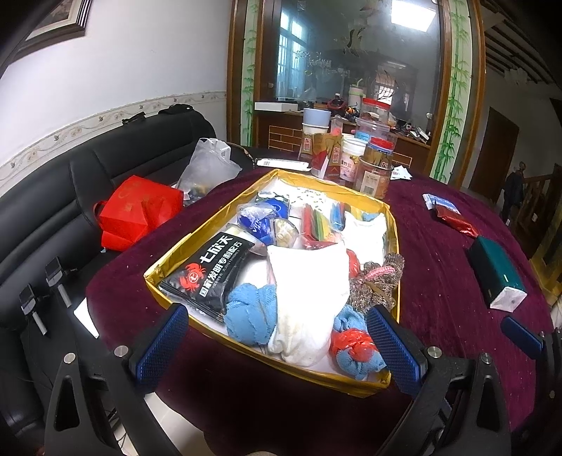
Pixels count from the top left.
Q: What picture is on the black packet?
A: A red crab
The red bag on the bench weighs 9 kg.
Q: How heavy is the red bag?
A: The red bag weighs 9 kg.
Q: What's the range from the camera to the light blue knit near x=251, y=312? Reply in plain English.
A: About 16.0 centimetres from the camera.
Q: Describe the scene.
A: A large yellow-rimmed tray full of packets and bundled cloths sits on a table with a dark maroon cover. Tubs and jars stand behind it, with a black padded bench and a red bag to the left. Dark gripper parts show along the bottom of the view.
